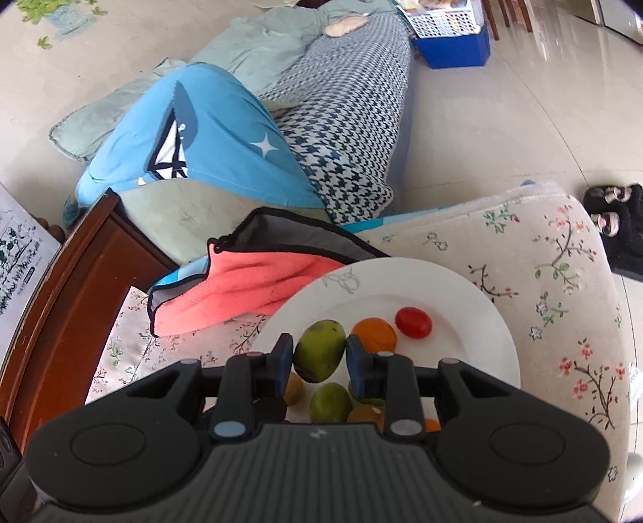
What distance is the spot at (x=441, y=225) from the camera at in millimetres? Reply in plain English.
Looks like 247 mm.

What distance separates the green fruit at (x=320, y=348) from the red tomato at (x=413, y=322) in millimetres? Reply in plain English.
My estimate is 87 mm.

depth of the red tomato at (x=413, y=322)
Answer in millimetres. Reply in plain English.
It's roughly 184 mm from the lens.

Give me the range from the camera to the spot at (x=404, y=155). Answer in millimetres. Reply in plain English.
Looks like 712 mm.

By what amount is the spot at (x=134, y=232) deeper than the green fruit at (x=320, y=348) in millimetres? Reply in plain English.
I'd say 326 mm.

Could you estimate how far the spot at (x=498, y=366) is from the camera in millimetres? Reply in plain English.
Roughly 145 mm.

